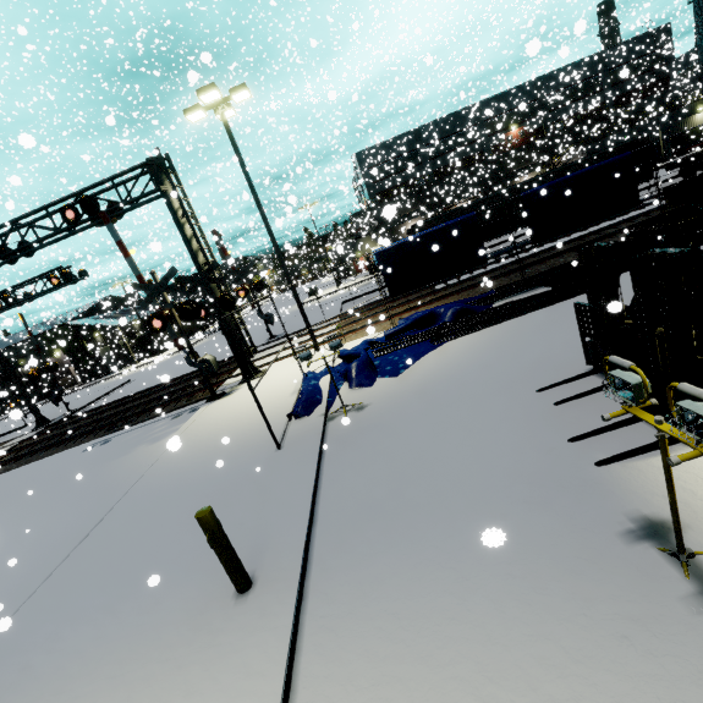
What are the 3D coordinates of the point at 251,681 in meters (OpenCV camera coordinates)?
(-0.93, 3.05, 3.48)

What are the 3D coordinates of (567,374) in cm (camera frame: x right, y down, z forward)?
(397, 44, 720)

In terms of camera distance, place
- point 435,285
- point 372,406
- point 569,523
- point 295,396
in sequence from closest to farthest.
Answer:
point 569,523 < point 372,406 < point 295,396 < point 435,285

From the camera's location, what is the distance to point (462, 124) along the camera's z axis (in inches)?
2053

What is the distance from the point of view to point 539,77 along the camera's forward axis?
5080 centimetres

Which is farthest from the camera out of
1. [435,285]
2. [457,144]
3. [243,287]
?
[457,144]

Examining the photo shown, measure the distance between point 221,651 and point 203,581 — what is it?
1.31 meters

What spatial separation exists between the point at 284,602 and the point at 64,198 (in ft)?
53.3

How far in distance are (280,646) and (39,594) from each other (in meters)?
5.19

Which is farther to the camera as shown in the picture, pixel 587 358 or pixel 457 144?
pixel 457 144

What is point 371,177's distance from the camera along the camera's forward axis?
2113 inches

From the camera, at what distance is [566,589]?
3.44 m

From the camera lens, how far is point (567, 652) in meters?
2.96

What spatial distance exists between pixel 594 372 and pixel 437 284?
15.0 meters

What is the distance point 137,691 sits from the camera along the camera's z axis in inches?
151

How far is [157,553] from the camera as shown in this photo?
615 centimetres

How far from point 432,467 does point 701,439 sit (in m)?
3.78

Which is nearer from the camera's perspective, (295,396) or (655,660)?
(655,660)

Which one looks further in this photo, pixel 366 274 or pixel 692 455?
pixel 366 274

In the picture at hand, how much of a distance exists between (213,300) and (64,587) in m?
10.4

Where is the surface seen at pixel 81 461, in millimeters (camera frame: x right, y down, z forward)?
(-10278, 4208, 14631)

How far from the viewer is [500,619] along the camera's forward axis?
3.39 meters

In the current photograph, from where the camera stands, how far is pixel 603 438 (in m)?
5.20
